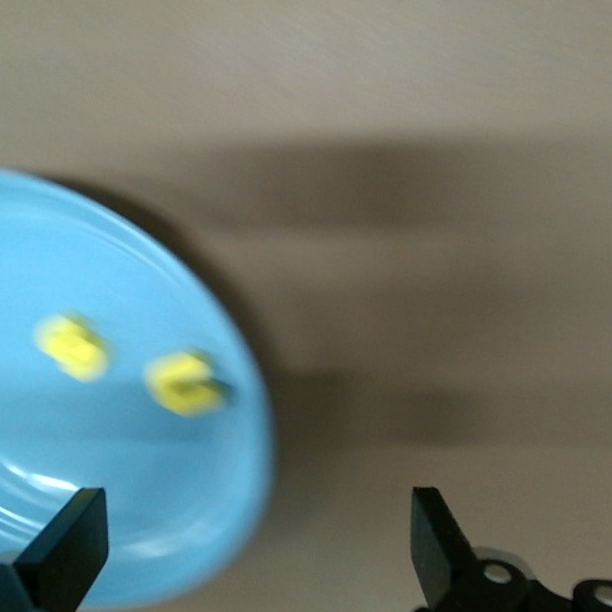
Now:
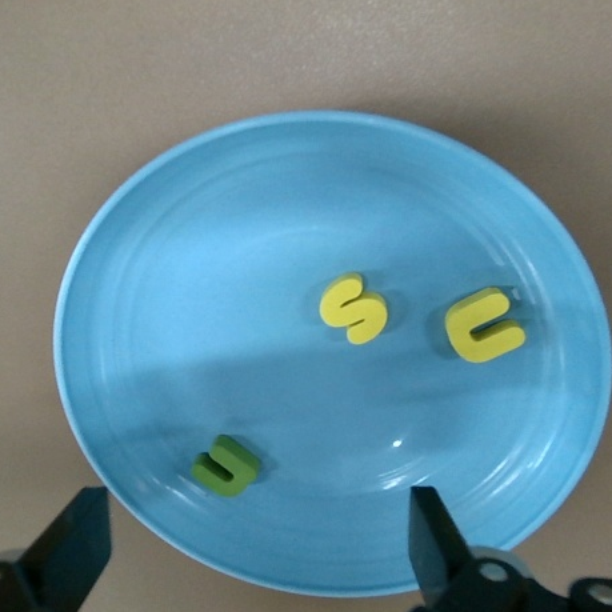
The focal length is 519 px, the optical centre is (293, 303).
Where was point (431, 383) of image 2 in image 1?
[145, 422]
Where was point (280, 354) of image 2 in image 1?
[19, 371]
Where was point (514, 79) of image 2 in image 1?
[225, 179]
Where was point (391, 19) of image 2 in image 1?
[126, 106]
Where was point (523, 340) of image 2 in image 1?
[214, 402]
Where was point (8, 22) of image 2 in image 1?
out of view
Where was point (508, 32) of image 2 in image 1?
[221, 140]
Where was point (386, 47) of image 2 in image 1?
[121, 129]
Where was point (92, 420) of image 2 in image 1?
out of view
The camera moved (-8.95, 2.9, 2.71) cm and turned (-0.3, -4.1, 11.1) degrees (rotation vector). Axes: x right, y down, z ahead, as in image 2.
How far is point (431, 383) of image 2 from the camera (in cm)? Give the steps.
Same point in image 1: (145, 422)
Lens distortion: small
Without the rotation = (145, 422) rotated by (0.3, 4.1, -11.1) degrees = (209, 440)
Disparity in x = 209 - 431 = -222 px
Pixels from centre = 209 - 293 = -84 px
Depth = (focal length * move right - pixels from centre * move ahead) / disparity = (519 * (-8.95) - (-84) * 2.71) / (-222) = (-4645.05 - (-227.64)) / (-222) = -4417.41 / (-222) = 19.9 cm
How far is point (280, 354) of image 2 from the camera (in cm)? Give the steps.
Same point in image 1: (19, 371)
Lens distortion: small
Without the rotation = (19, 371) rotated by (0.3, 4.1, -11.1) degrees = (82, 412)
Disparity in x = 82 - 280 = -198 px
Pixels from centre = 82 - 293 = -211 px
Depth = (focal length * move right - pixels from centre * move ahead) / disparity = (519 * (-8.95) - (-211) * 2.71) / (-198) = (-4645.05 - (-571.81)) / (-198) = -4073.24 / (-198) = 20.6 cm
